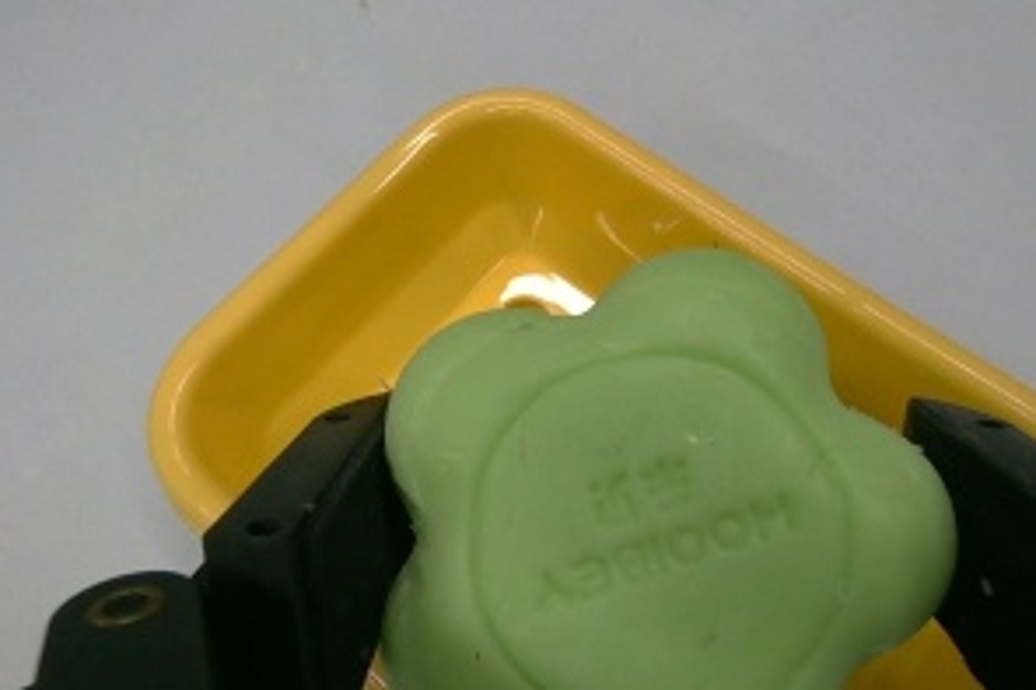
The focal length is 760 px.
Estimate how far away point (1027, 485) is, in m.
0.074
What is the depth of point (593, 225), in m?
0.143
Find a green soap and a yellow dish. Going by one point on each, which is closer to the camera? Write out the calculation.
Green soap: pixel (684, 551), depth ≈ 6.8 cm
Yellow dish: pixel (509, 208), depth ≈ 14.9 cm
Comparison: 6.8 < 14.9
Closer to the camera: green soap
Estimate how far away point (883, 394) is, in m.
0.122
